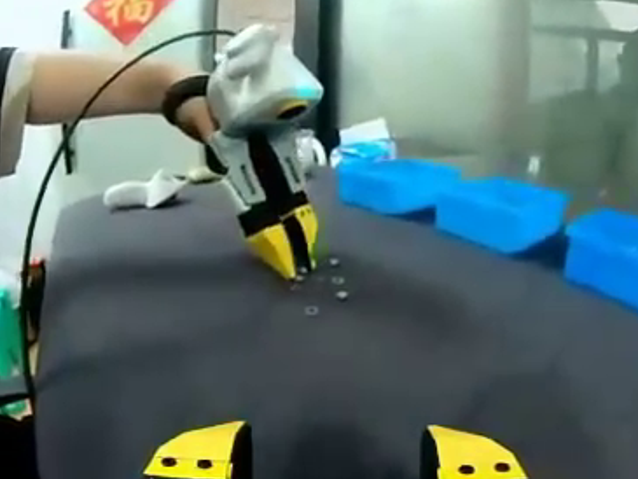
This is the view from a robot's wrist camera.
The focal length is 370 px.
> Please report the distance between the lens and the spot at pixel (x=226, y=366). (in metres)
The spot at pixel (x=226, y=366) sits about 0.199m away.
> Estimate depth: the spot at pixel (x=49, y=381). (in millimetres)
Depth: 170mm.
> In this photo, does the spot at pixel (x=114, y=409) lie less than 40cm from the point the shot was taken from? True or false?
True
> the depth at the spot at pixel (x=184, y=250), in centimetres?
Close to 37.3cm.
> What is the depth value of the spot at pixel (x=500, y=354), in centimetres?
The spot at pixel (x=500, y=354) sits about 20.3cm away.
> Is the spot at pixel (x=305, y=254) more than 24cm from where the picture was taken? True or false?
True
